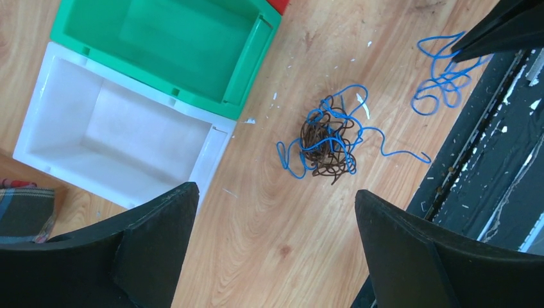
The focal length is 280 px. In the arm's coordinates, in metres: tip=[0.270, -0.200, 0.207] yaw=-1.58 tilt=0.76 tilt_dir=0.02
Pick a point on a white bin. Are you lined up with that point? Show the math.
White bin: at (205, 151)
Going straight down, the gripper lands at: (283, 154)
Offset right in the picture: about -0.082 m
Offset up in the picture: about 0.006 m
Picture right, in the arm's axes = (cos(yaw), sin(yaw)) = (cos(-1.58), sin(-1.58)) = (-0.009, -1.000)
Picture up, in the arm's axes = (-sin(yaw), cos(yaw)) = (1.000, -0.009)
Move = offset right * picture right + offset up * picture up = -0.082 * (-0.009, -1.000) + 0.006 * (1.000, -0.009) = (0.007, 0.082) m
Goal = tip + move = (0.270, -0.200) + (0.007, 0.082) = (0.277, -0.118) m
Distance to move = sqrt(0.007^2 + 0.082^2) = 0.082 m
Lined up (within 0.02 m)? 0.082 >= 0.02, so no
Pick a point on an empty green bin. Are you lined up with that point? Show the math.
Empty green bin: at (244, 58)
Going straight down, the gripper lands at: (283, 154)
Offset right in the picture: about -0.040 m
Offset up in the picture: about 0.104 m
Picture right, in the arm's axes = (cos(yaw), sin(yaw)) = (cos(-1.58), sin(-1.58)) = (-0.009, -1.000)
Picture up, in the arm's axes = (-sin(yaw), cos(yaw)) = (1.000, -0.009)
Move = offset right * picture right + offset up * picture up = -0.040 * (-0.009, -1.000) + 0.104 * (1.000, -0.009) = (0.104, 0.039) m
Goal = tip + move = (0.270, -0.200) + (0.104, 0.039) = (0.374, -0.161) m
Distance to move = sqrt(0.104^2 + 0.039^2) = 0.111 m
Lined up (within 0.02 m)? 0.111 >= 0.02, so no
